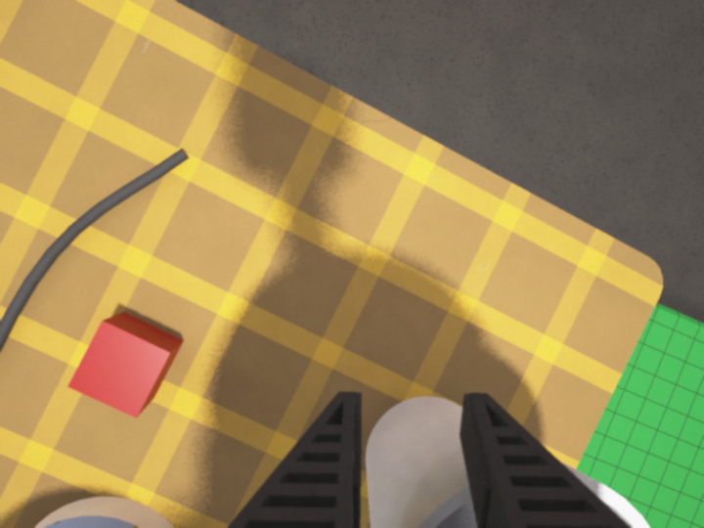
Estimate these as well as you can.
- In this wrist-cam shot, is the block right of the fingers?
A) Yes B) No
- B) No
- What is the Euclidean distance from the gripper fingertips to the cup?
A) 1.2 centimeters B) 2.3 centimeters C) 0.6 centimeters D) 0.3 centimeters
- B) 2.3 centimeters
- Robot, how far forward along the gripper's axis is the block from your fingertips?
A) 4.9 centimeters B) 2.3 centimeters C) 1.0 centimeters D) 10.6 centimeters
- A) 4.9 centimeters
- How far in front of the tool tip does the spot at (421,400) sit along the approach axis, ignoring sideways offset?
A) 6.8 centimeters B) 14.3 centimeters
- A) 6.8 centimeters
- Operator check: the spot at (421,400) left or right of TCP?
A) left B) right
- B) right
